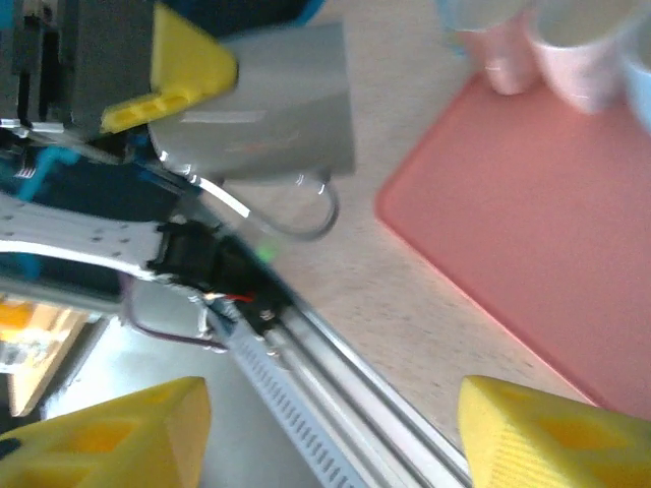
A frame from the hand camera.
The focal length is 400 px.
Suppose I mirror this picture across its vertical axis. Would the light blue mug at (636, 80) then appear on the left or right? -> left
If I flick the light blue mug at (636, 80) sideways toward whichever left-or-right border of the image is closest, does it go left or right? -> right
